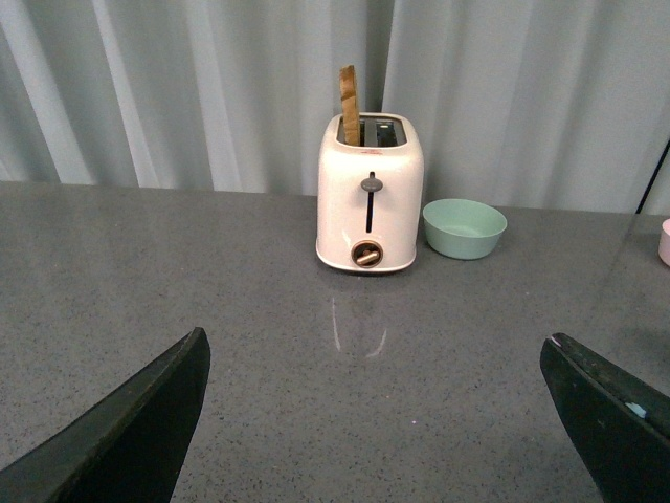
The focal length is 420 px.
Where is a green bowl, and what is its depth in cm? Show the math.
Pixel: (456, 240)
Edges: (425, 229), (505, 229)
Size in pixels = 505 − 425 = 80 px
Actual size ≈ 11.4 cm
Depth = focal length × actual size ÷ size in pixels = 420 × 11.4 ÷ 80 = 59.9 cm
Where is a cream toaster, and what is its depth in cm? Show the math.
Pixel: (371, 182)
Edges: (318, 190), (421, 195)
Size in pixels = √((421 − 318)² + (195 − 190)²) = 103 px
Actual size ≈ 12.4 cm
Depth = focal length × actual size ÷ size in pixels = 420 × 12.4 ÷ 103 = 50.6 cm
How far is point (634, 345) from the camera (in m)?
0.454
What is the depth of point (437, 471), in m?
0.327
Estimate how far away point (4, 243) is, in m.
0.623
